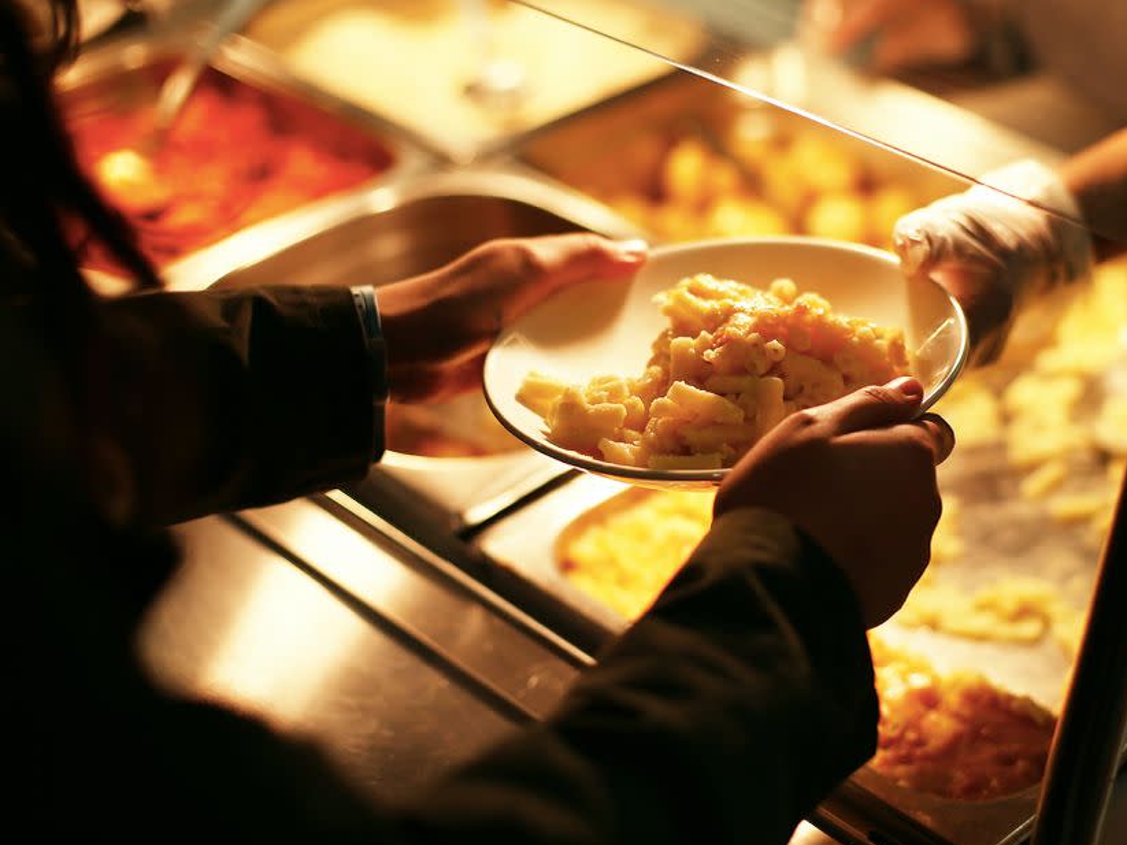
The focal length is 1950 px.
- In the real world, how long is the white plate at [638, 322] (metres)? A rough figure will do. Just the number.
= 0.25
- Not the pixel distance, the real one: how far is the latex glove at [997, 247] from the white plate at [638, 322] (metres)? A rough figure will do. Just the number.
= 0.23
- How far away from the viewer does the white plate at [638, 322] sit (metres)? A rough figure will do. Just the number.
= 1.10
